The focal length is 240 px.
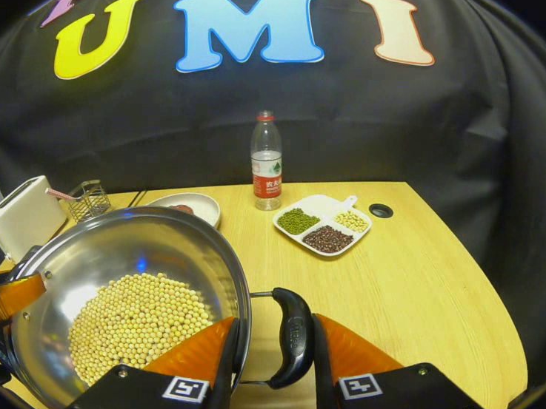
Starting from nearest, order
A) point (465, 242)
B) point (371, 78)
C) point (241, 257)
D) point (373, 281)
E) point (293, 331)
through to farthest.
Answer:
point (293, 331) → point (373, 281) → point (241, 257) → point (371, 78) → point (465, 242)

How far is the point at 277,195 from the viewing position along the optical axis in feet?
1.622

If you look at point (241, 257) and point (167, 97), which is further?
point (167, 97)

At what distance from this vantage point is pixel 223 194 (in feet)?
1.896

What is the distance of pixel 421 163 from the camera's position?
54.1cm

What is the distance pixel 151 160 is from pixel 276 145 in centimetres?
35.5

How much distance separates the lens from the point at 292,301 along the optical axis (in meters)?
0.124

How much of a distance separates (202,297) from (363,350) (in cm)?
15.0

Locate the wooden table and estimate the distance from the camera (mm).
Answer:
[422,283], 295 mm

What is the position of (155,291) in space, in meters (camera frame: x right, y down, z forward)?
(-0.115, 0.095, 0.197)

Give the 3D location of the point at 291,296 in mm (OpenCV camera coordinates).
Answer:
(11, 61, 129)

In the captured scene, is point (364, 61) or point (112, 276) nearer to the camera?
point (112, 276)

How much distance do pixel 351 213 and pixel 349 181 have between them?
0.181 m

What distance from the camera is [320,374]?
67 mm

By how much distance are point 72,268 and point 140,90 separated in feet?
1.635

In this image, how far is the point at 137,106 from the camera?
0.482m

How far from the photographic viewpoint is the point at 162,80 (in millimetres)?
451

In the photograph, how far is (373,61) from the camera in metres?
0.419

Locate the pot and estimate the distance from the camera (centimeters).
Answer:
(127, 246), 21.9 centimeters
